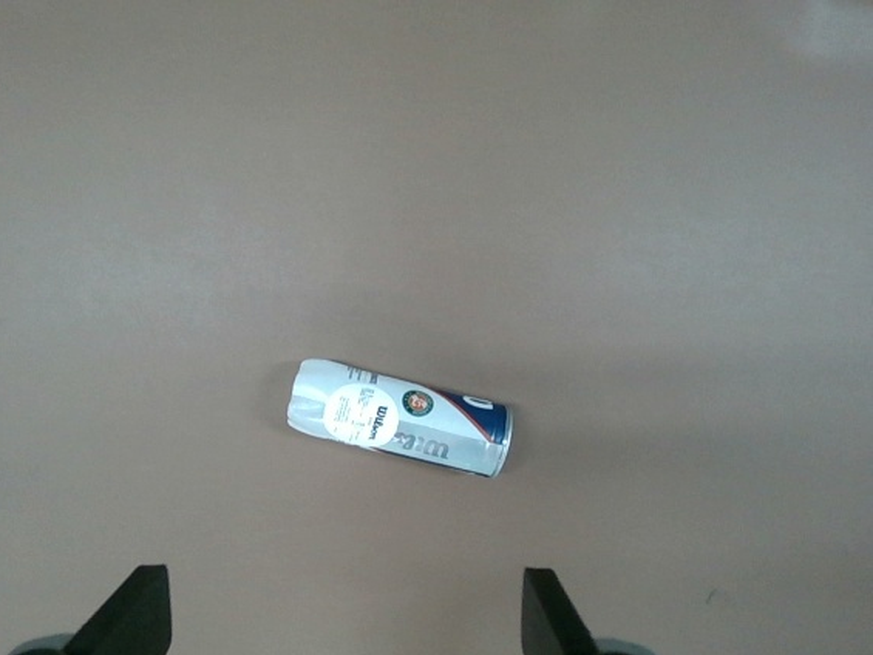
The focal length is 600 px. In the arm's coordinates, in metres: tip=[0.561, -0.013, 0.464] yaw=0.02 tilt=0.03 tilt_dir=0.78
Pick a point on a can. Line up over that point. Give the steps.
Can: pixel (353, 405)
Where the gripper would land: (364, 415)
Offset right in the image ~ -0.011 m
Offset up in the image ~ 0.009 m
Image right, in the arm's axes = (cos(yaw), sin(yaw)) = (cos(0.02), sin(0.02)) = (1.000, 0.020)
Image up, in the arm's axes = (-sin(yaw), cos(yaw)) = (-0.020, 1.000)
Move = offset right * image right + offset up * image up = -0.011 * (1.000, 0.020) + 0.009 * (-0.020, 1.000) = (-0.011, 0.009) m
Goal = tip + move = (0.561, -0.013) + (-0.011, 0.009) = (0.550, -0.004) m
Length of the move = sqrt((-0.011)**2 + 0.009**2) = 0.014 m
Already lined up (within 0.02 m)? 0.014 < 0.02, so yes
